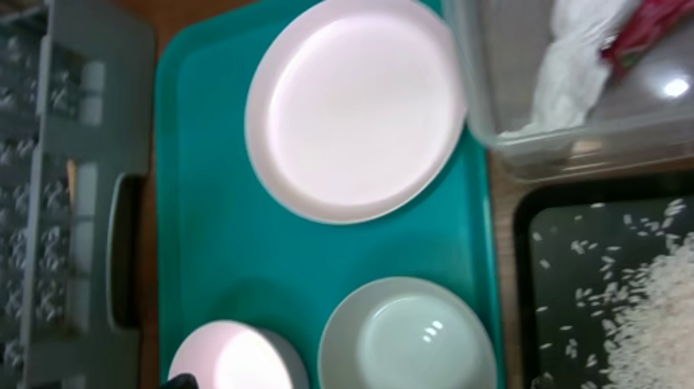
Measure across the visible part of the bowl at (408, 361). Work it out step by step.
Actual size ≈ 12.2 cm
Edge pixels: (318, 370), (496, 370)
Size in pixels = 496 - 318 = 178 px
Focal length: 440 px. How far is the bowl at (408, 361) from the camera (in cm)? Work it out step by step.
Distance from the camera = focal length × actual size / size in pixels = 440 × 12.2 / 178 = 30.2 cm
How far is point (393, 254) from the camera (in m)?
0.34
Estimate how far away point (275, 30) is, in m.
0.40
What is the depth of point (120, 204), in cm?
42.1
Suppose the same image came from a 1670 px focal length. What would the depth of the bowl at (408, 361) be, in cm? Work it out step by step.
Distance from the camera = focal length × actual size / size in pixels = 1670 × 12.2 / 178 = 114.5 cm
